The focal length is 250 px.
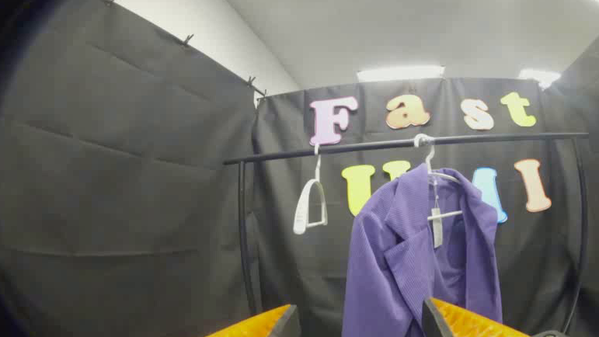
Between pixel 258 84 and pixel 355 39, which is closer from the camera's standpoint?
pixel 258 84

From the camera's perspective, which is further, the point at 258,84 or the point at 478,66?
the point at 478,66

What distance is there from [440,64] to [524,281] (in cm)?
280.2

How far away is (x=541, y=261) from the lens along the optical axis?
677mm

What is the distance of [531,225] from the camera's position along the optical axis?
758 mm

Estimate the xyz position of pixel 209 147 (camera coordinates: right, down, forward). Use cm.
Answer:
(-46.5, -12.5, 121.3)

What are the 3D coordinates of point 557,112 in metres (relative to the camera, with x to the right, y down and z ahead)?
(1.311, -0.373, 0.732)

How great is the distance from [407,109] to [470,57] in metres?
1.91

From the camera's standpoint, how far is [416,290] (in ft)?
1.11

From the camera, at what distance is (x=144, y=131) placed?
883 millimetres

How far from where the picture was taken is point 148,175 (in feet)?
2.89

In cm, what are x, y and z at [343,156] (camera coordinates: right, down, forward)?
(22.4, -7.2, 127.5)

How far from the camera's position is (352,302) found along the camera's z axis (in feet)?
1.16

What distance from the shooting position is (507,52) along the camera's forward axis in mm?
1726

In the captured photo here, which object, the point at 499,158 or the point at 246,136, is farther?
the point at 246,136

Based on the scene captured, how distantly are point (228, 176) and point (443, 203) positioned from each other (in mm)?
1056

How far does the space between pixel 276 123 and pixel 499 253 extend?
4.769ft

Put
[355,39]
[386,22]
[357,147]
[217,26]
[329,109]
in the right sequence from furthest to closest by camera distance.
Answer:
[355,39] > [386,22] > [217,26] > [329,109] > [357,147]

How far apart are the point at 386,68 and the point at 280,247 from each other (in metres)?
2.73

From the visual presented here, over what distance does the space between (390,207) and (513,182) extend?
0.97 m

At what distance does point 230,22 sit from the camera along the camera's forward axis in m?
1.87

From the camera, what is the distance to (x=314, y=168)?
130.7 cm

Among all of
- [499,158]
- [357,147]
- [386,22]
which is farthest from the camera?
[386,22]
